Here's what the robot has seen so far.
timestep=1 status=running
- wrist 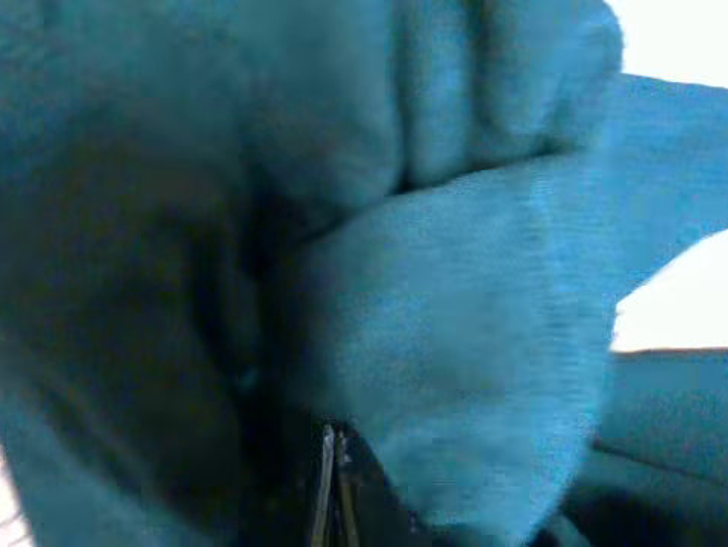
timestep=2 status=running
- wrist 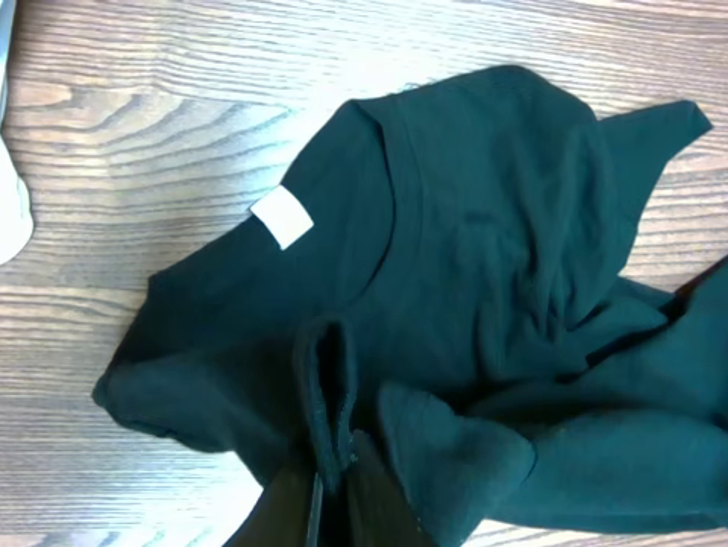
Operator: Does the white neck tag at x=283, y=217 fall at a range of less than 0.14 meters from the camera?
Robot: No.
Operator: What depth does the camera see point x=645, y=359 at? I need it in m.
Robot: Roughly 0.361 meters.
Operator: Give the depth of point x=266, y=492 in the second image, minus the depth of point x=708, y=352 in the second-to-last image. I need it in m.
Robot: -0.105 meters.
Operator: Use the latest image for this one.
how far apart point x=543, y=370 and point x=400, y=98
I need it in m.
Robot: Roughly 0.214 meters.
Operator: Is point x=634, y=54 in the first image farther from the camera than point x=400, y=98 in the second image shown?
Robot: No.
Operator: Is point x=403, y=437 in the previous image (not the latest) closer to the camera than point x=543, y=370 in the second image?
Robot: Yes.
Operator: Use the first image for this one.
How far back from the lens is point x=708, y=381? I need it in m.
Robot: Roughly 0.170 meters.
